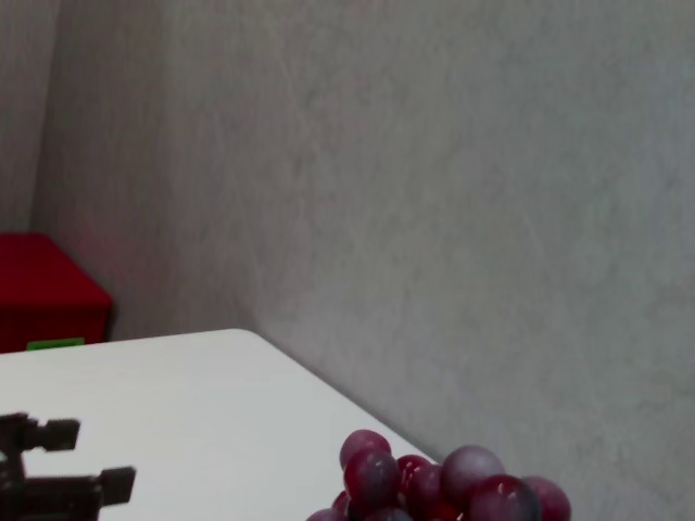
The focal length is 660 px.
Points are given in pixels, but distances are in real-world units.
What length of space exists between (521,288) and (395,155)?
21.1 centimetres

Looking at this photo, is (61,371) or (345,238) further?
(345,238)

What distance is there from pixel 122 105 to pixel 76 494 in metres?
0.956

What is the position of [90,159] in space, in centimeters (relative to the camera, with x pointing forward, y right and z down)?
(125.5, -49.9, -19.5)

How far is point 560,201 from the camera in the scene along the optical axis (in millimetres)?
601

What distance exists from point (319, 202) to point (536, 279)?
0.310m

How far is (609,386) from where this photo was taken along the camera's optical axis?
1.884ft

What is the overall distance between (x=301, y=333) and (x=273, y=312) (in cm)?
6.3

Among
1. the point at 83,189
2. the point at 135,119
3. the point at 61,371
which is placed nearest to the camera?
the point at 61,371

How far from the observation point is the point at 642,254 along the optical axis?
551 millimetres

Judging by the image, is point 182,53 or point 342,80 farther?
point 182,53

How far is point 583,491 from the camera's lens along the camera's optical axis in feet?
1.951

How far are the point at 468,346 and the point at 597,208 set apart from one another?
19.1 cm

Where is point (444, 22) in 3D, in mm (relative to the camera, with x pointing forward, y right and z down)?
(684, 93, -248)

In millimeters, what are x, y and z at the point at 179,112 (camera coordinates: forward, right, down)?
(1035, -274, -235)

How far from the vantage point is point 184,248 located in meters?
1.041

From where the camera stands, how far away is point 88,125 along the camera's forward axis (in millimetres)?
1258

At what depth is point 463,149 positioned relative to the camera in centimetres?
67.3

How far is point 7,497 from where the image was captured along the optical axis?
1.043 feet

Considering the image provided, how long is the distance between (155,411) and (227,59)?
20.50 inches

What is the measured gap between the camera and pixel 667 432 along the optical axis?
54.2cm

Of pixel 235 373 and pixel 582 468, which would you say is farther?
pixel 235 373

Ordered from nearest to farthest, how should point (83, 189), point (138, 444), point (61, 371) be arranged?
point (138, 444)
point (61, 371)
point (83, 189)
